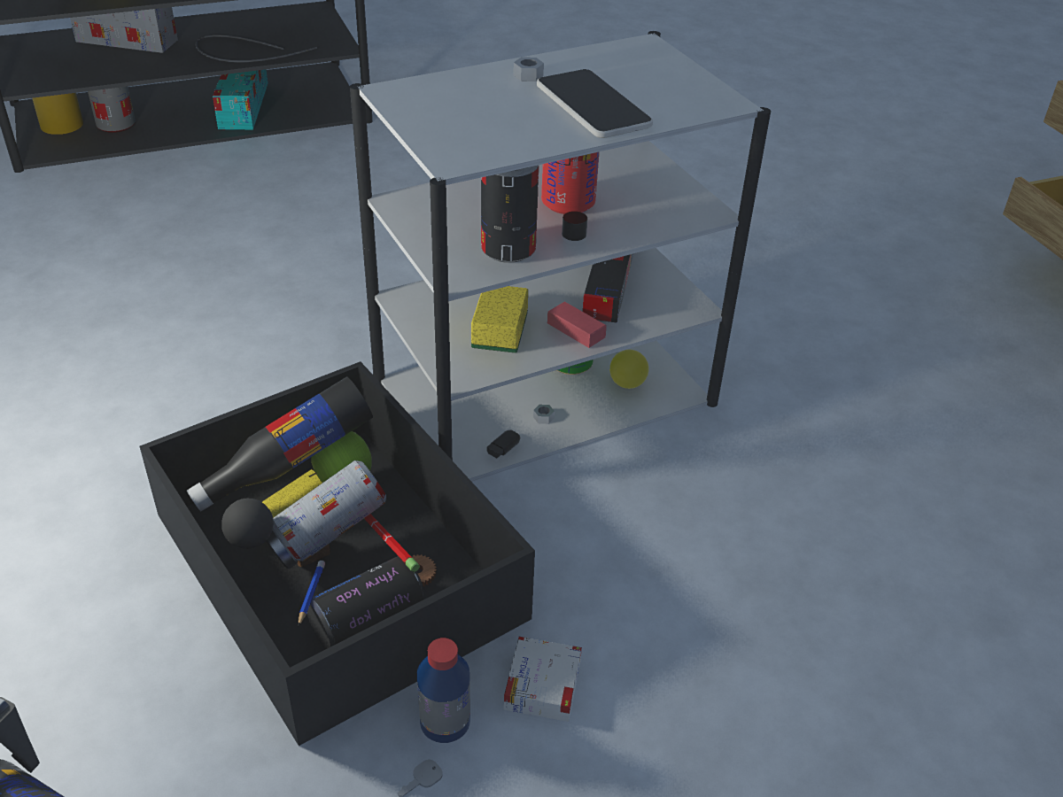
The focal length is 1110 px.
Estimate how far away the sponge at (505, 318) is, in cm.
144.3
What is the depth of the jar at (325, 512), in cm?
125.3
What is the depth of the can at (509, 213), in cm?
128.8
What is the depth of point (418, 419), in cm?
155.5
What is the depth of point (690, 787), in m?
1.14
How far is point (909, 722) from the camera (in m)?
1.21
